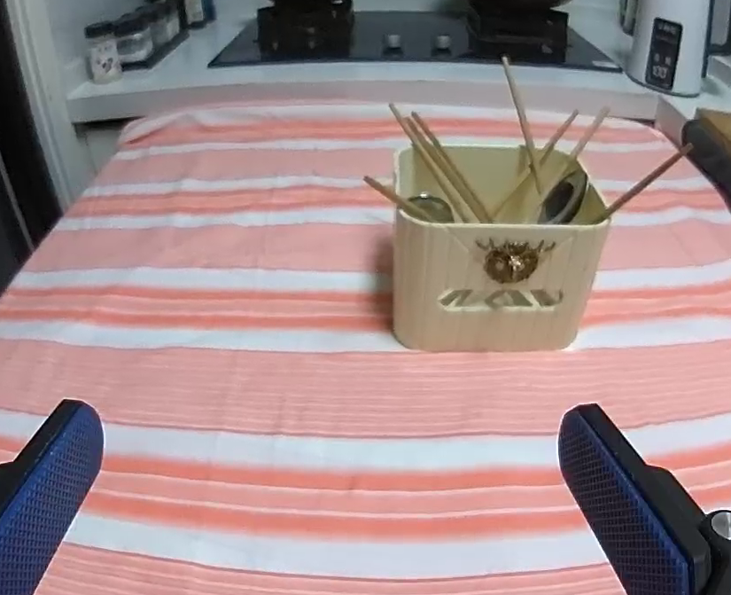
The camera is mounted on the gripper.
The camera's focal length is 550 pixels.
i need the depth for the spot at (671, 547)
Depth: 69 mm.
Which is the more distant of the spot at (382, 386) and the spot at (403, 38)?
The spot at (403, 38) is more distant.
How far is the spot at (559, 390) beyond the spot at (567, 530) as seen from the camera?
The spot at (559, 390) sits 91 mm further back.
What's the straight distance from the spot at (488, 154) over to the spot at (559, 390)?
It's about 210 mm.
